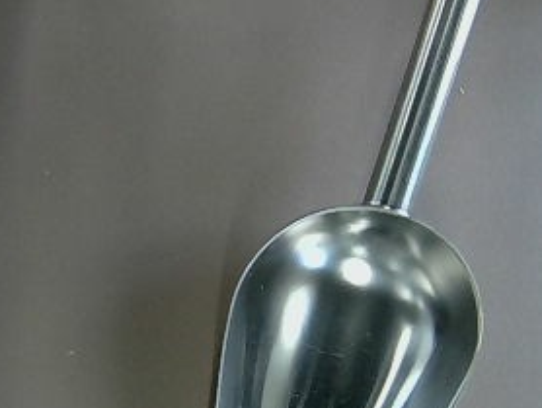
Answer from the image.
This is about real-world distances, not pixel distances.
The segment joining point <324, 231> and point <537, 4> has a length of 0.152 meters.
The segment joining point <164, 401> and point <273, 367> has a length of 0.050 meters.
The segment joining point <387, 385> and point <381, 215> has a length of 0.069 meters.
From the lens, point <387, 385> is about 0.368 meters away.
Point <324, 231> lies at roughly 0.358 meters from the camera.
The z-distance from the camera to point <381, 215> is 0.355 meters.
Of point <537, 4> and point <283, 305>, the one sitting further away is point <537, 4>.
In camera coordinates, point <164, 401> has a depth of 0.376 meters.
